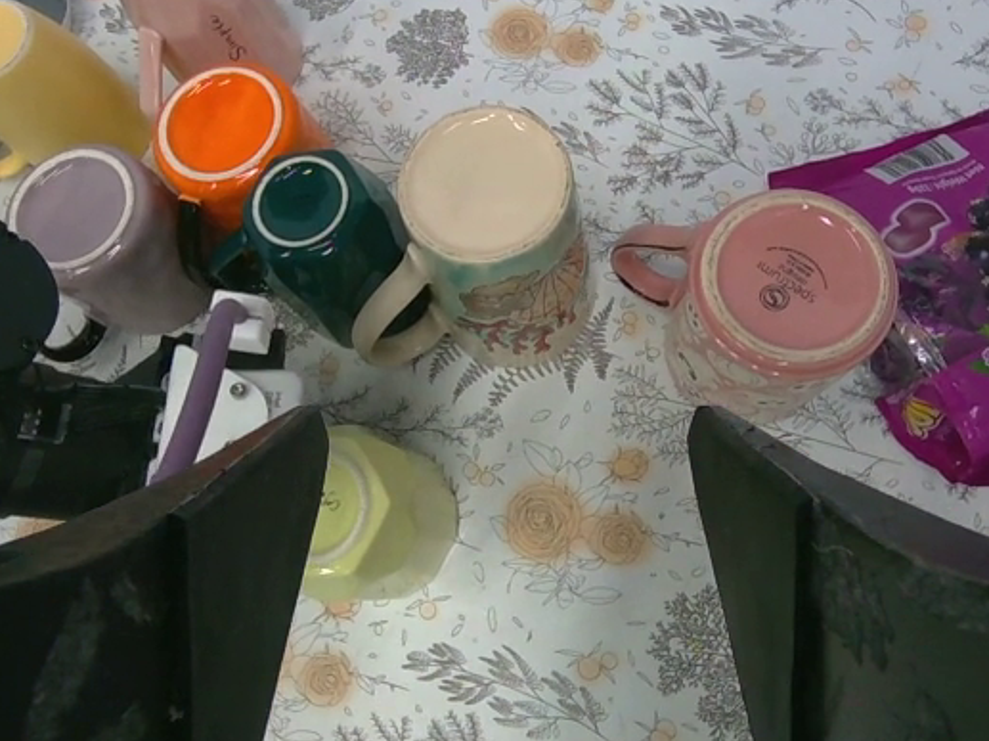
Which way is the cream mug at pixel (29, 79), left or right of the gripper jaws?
left
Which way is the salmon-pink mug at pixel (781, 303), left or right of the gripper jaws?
right
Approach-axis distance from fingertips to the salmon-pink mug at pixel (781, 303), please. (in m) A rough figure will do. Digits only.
0.13
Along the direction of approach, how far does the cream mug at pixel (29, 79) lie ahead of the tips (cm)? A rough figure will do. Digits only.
29
